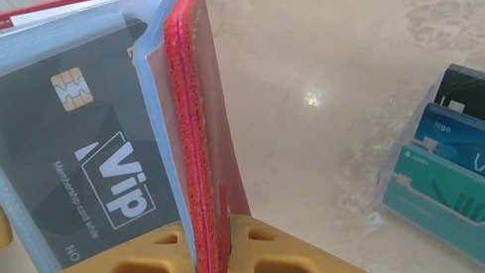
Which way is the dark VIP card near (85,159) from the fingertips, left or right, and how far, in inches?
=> Left by 1.5 in.
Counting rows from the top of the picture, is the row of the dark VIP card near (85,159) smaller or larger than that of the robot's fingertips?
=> Smaller.
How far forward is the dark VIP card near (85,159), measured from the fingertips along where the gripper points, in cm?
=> Roughly 2.8 cm.
